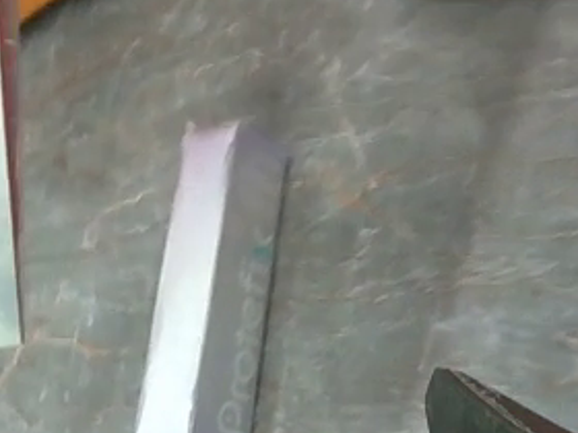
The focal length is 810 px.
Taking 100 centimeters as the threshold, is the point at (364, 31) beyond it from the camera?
No.
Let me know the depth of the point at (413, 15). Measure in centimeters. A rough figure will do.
44 centimeters.
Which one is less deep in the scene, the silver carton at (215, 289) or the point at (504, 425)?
The point at (504, 425).
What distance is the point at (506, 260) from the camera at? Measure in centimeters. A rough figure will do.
36 centimeters.
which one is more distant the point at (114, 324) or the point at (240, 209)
The point at (114, 324).
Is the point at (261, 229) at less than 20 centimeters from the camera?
No.
